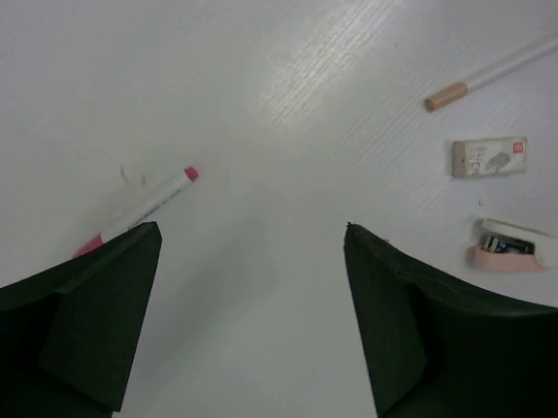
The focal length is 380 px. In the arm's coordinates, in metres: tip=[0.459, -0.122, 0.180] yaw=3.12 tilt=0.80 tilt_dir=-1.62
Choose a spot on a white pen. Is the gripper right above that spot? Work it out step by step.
White pen: pixel (141, 211)
Going straight down, the gripper lands at: (252, 193)
Error right in the picture ≈ -0.090 m
Error up in the picture ≈ -0.013 m
Picture right, in the arm's axes = (cos(yaw), sin(yaw)) = (cos(3.12), sin(3.12)) = (-1.000, 0.022)
Picture up, in the arm's axes = (-sin(yaw), cos(yaw)) = (-0.022, -1.000)
Move = error right * picture right + error up * picture up = -0.090 * (-1.000, 0.022) + (-0.013) * (-0.022, -1.000) = (0.090, 0.011) m
Goal = tip + move = (0.459, -0.122) + (0.090, 0.011) = (0.549, -0.111) m
Distance to move = sqrt(0.090^2 + 0.011^2) = 0.091 m
Lined up (within 0.02 m)? 0.091 >= 0.02, so no
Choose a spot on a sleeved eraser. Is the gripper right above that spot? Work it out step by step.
Sleeved eraser: pixel (489, 157)
Going straight down, the gripper lands at: (252, 193)
Error right in the picture ≈ 0.193 m
Error up in the picture ≈ 0.027 m
Picture right, in the arm's axes = (cos(yaw), sin(yaw)) = (cos(3.12), sin(3.12)) = (-1.000, 0.022)
Picture up, in the arm's axes = (-sin(yaw), cos(yaw)) = (-0.022, -1.000)
Move = error right * picture right + error up * picture up = 0.193 * (-1.000, 0.022) + 0.027 * (-0.022, -1.000) = (-0.194, -0.023) m
Goal = tip + move = (0.459, -0.122) + (-0.194, -0.023) = (0.265, -0.145) m
Distance to move = sqrt((-0.194)^2 + (-0.023)^2) = 0.195 m
Lined up (within 0.02 m)? 0.195 >= 0.02, so no
